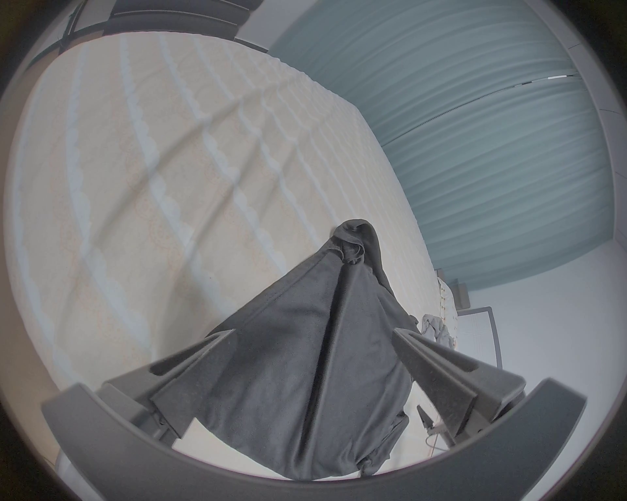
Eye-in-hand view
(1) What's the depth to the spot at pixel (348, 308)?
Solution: 24.6 cm
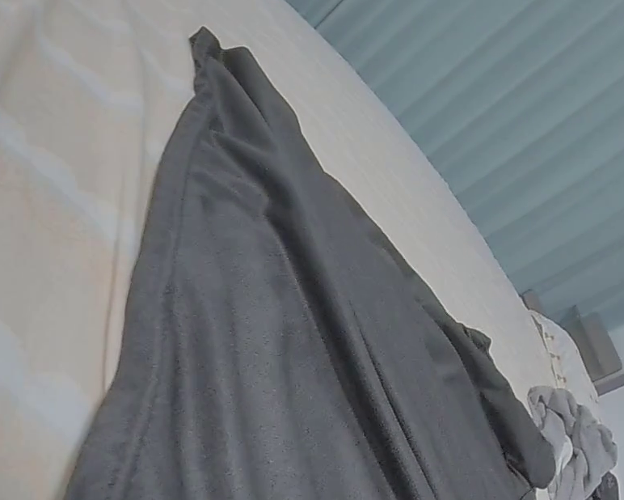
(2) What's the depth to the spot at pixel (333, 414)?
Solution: 18.7 cm
